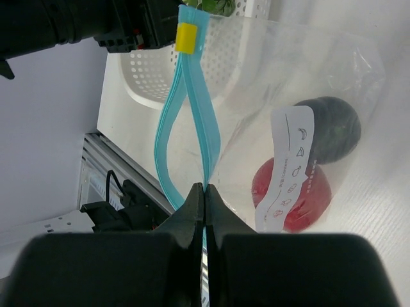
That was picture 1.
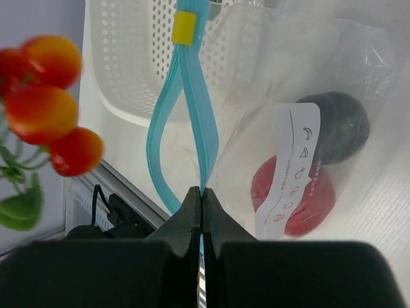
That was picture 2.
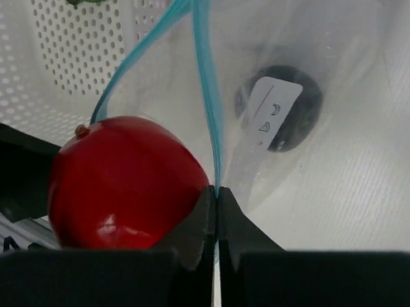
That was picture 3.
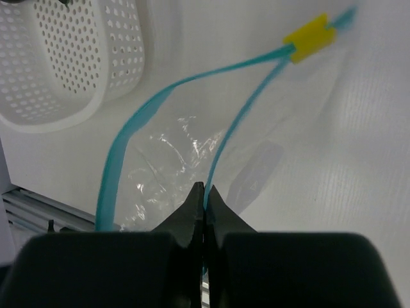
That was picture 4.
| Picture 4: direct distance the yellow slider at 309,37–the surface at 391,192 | 6 inches |
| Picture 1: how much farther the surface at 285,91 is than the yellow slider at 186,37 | 8 inches |
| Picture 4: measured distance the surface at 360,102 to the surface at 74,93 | 14 inches |
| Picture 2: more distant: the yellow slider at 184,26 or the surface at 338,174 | The surface at 338,174 |
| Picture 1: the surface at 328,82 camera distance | 11 inches |
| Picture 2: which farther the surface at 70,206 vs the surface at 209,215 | The surface at 70,206 |
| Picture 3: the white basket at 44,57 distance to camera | 15 inches |
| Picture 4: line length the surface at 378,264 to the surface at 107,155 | 15 inches |
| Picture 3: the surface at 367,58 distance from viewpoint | 9 inches |
